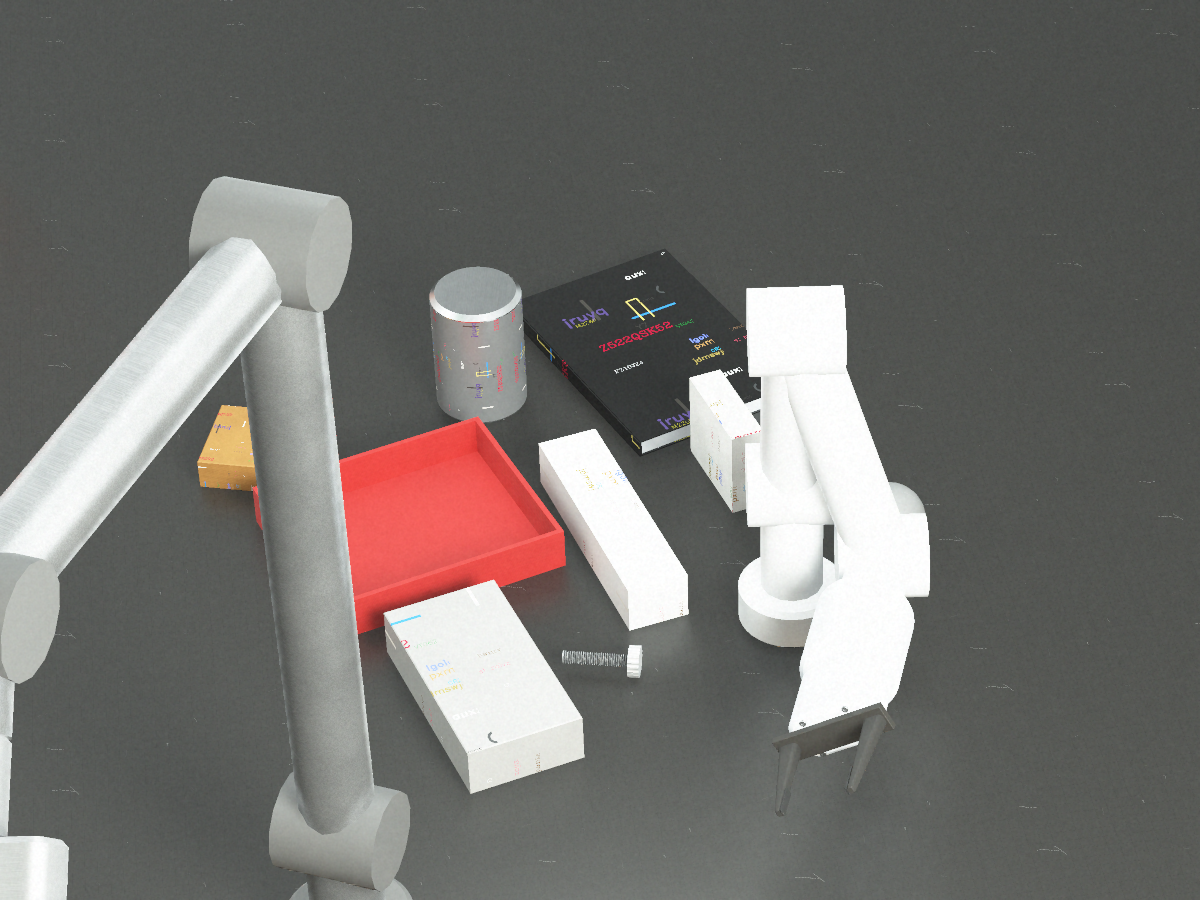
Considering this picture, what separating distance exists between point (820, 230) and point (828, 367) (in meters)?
0.659

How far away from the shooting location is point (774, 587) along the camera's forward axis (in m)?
2.687

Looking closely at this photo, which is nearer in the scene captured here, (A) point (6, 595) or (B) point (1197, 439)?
(A) point (6, 595)

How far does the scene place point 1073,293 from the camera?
9.977ft

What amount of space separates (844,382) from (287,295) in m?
0.566

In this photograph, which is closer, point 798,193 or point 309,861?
point 309,861

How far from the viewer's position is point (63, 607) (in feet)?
9.071

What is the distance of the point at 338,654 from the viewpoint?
89.62 inches

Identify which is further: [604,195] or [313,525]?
[604,195]

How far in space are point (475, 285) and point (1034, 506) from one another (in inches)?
18.85

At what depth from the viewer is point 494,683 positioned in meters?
2.621

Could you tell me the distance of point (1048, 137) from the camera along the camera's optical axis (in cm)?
322.7

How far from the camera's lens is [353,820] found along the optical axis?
7.769ft

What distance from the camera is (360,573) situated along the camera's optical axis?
278.0 cm

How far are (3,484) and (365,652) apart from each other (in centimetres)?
36.9

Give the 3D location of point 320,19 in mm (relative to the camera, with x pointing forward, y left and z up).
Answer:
(3425, 266, 409)

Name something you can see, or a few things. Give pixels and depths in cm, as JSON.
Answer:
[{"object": "book", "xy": [641, 345], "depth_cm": 297.9}, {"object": "box", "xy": [613, 529], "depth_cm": 275.3}]

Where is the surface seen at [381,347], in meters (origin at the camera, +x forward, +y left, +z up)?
(3.013, 0.183, 0.086)
